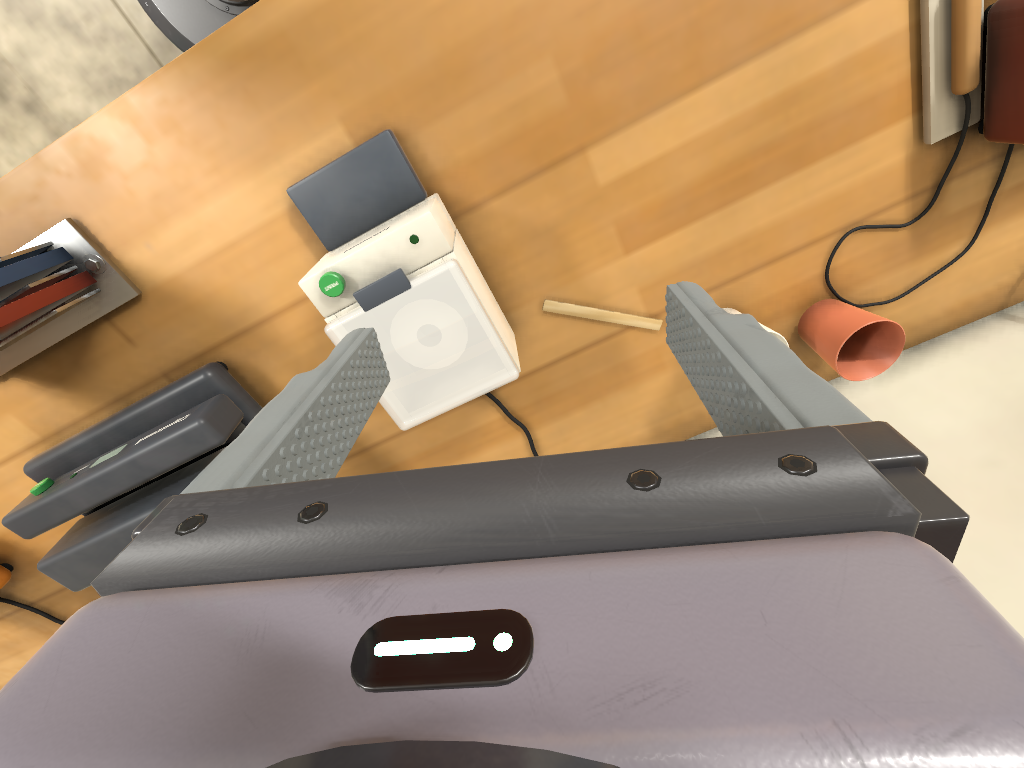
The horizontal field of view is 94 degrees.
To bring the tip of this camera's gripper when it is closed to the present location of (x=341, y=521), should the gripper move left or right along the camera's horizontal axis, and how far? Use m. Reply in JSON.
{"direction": "left", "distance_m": 0.028}

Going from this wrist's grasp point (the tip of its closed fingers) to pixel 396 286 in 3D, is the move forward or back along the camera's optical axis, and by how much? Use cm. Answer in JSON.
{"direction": "forward", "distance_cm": 23.3}

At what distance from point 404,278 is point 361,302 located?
0.045 metres

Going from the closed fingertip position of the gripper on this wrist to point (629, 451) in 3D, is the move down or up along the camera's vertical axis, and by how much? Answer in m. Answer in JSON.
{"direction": "down", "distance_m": 0.029}

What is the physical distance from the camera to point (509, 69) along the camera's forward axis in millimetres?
442

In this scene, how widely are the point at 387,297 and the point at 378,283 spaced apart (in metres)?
0.014

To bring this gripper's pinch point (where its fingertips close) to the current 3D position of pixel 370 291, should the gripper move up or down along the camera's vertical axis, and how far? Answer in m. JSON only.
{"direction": "up", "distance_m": 0.062}

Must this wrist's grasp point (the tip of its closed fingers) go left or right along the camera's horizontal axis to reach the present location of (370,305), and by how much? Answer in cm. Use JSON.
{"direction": "left", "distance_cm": 12.9}

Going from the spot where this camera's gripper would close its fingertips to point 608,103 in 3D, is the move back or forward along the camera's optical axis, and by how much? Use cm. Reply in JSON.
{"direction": "forward", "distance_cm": 27.7}

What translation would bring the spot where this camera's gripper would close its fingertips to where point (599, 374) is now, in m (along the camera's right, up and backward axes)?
(0.110, -0.007, -0.432)

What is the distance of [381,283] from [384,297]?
0.042 ft

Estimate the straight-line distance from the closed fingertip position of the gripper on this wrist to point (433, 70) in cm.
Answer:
37.8

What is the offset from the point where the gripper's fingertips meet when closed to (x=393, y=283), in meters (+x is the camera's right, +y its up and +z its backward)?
(-0.107, 0.069, -0.231)

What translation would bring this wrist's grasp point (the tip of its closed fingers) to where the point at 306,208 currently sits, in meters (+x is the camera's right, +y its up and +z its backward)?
(-0.207, 0.155, -0.288)

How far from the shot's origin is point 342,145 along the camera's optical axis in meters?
0.464

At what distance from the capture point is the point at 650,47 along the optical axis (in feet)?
1.448

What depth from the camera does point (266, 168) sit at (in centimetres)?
47.0

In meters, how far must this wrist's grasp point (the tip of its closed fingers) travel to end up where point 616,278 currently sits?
0.400

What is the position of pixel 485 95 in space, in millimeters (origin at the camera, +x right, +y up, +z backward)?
(-25, 274, -451)

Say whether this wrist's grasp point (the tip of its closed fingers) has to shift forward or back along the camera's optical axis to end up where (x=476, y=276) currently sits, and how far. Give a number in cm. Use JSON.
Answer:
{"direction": "forward", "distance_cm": 30.3}
